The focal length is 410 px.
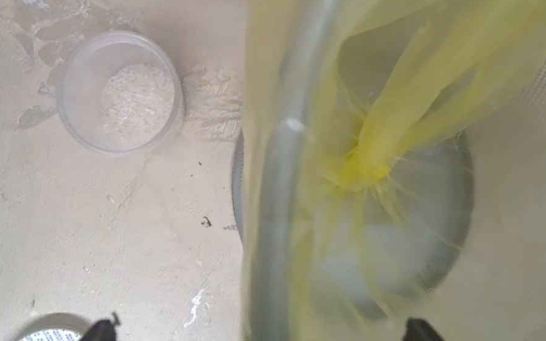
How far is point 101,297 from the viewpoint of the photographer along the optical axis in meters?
0.34

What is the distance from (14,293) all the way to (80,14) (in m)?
0.21

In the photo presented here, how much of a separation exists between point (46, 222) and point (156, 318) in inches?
4.45

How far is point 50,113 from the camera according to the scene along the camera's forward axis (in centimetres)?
32.6

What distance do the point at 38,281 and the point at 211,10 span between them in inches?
9.74

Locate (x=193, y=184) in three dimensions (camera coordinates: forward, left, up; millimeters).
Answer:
(351, 67, -9)

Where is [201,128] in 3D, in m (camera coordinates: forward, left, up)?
(0.350, 0.061, 0.035)

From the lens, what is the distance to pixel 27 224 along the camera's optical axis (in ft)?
1.07

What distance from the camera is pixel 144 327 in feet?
1.14

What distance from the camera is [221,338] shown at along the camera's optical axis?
1.185 feet

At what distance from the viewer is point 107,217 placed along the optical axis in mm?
338

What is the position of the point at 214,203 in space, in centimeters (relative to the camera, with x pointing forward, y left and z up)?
(35.5, 5.0, -2.4)

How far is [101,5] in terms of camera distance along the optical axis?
1.082 ft

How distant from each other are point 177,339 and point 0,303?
13.7cm

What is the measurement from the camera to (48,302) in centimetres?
33.2

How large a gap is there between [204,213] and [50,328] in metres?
0.14

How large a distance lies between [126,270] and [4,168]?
0.12 metres

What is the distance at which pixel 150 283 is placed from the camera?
0.35 m
